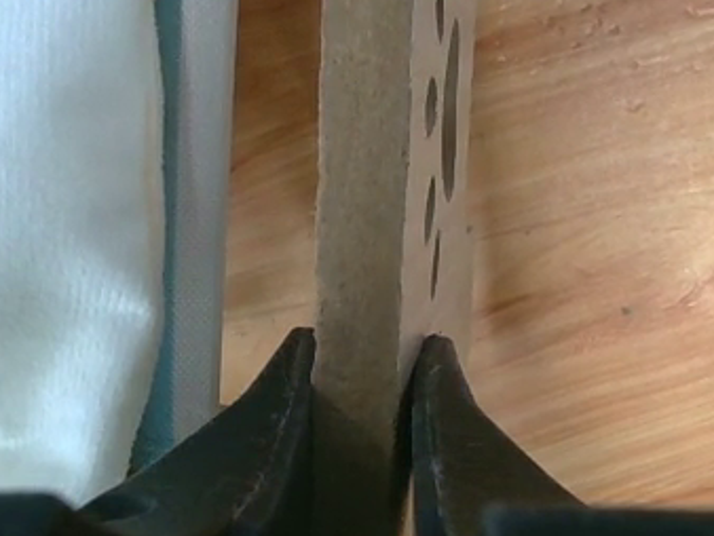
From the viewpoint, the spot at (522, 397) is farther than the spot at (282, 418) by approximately 208 millimeters.
